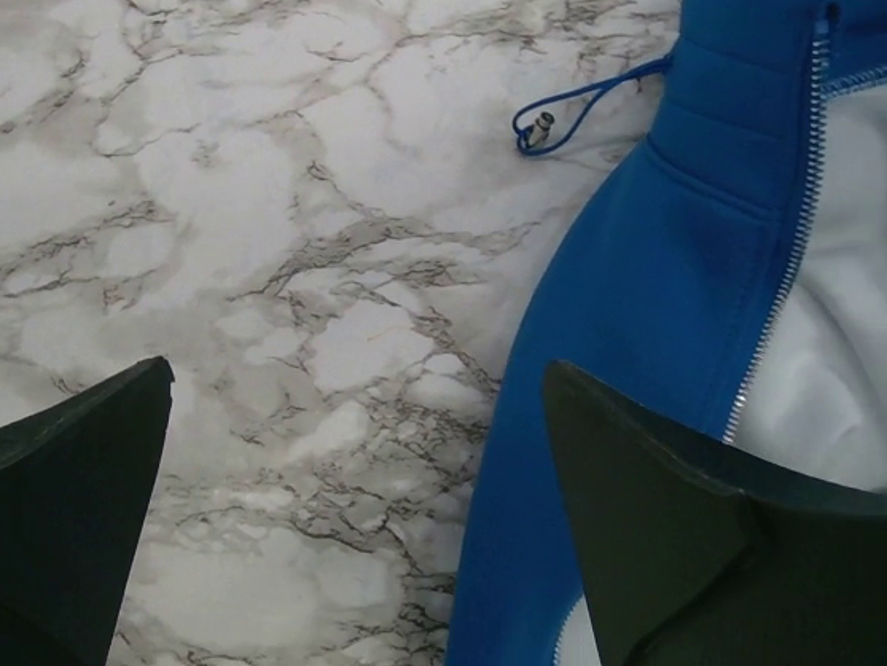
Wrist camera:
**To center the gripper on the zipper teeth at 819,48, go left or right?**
Right, judging by the image.

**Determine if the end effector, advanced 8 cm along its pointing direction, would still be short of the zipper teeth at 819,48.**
yep

